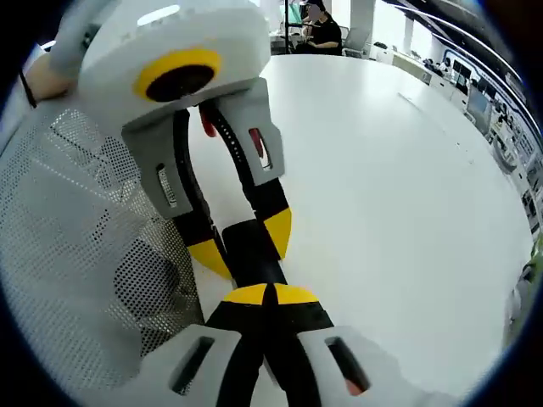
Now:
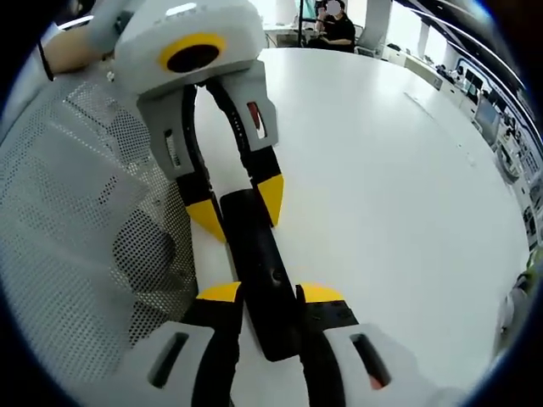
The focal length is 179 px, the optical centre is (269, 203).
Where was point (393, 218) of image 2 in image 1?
[400, 233]
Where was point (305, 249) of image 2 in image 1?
[314, 278]
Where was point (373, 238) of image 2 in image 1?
[382, 257]
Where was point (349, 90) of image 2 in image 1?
[342, 96]
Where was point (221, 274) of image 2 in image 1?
hidden
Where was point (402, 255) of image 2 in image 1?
[411, 270]
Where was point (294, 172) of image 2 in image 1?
[296, 194]
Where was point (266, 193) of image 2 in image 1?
[273, 229]
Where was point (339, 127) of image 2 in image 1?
[338, 139]
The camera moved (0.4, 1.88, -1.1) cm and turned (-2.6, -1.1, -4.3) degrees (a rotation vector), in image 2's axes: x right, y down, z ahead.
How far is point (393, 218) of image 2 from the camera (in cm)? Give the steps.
Match in image 1: (400, 233)
Lens distortion: too large to triangulate
Depth ≈ 15.9 cm
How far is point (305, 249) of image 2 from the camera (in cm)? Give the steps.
Match in image 1: (314, 278)
Lens distortion: too large to triangulate
Depth ≈ 15.0 cm
